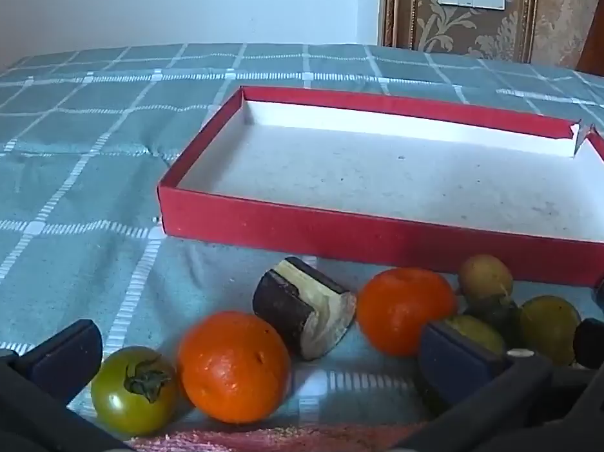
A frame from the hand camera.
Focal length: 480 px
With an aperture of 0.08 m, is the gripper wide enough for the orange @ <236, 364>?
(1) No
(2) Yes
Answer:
(2)
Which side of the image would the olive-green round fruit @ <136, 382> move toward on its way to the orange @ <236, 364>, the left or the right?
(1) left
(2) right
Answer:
(2)
